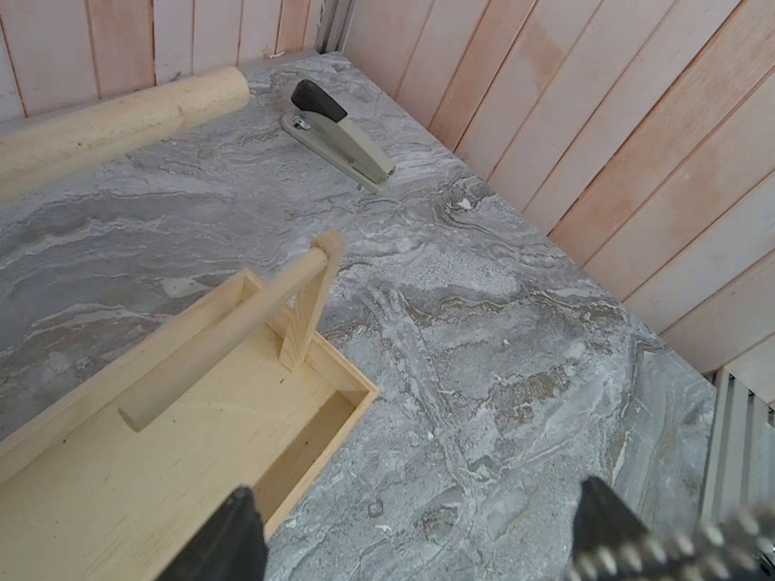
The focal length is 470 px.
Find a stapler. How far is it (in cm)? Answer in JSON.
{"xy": [320, 125], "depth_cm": 54.3}
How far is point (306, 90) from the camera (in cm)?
53.6
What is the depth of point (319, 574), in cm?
31.5
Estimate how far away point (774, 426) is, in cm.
58.5
